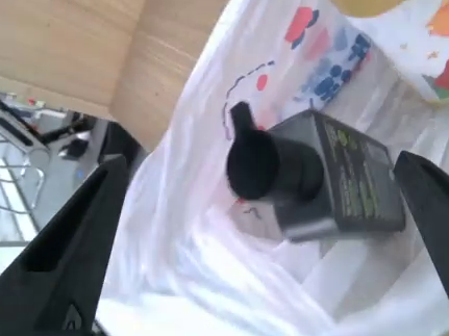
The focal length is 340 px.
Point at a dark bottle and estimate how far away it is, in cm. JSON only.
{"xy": [308, 166], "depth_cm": 15.5}
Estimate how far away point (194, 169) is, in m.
0.239
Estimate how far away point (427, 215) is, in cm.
10.2
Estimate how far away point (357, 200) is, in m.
0.176
